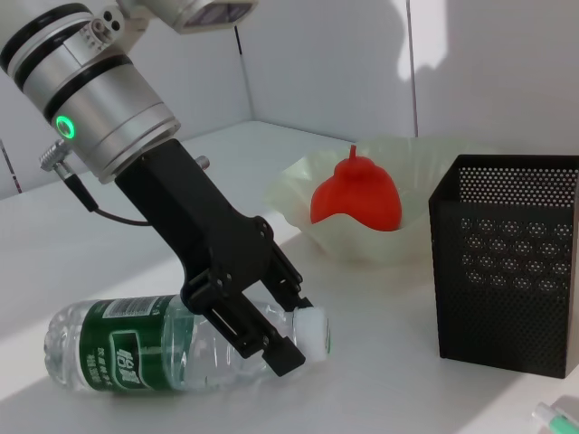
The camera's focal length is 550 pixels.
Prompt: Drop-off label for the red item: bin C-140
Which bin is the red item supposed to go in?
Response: The red item goes in bin C-140.

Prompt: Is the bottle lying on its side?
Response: Yes, it is

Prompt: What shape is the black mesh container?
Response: Box-like, with flat sides

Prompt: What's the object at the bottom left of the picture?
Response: A clear plastic bottle

Prompt: Is it the case that the red-orange fruit at (355, 193) lies farther from the camera than the white cap at (314, 330)? Answer yes or no.
Response: Yes

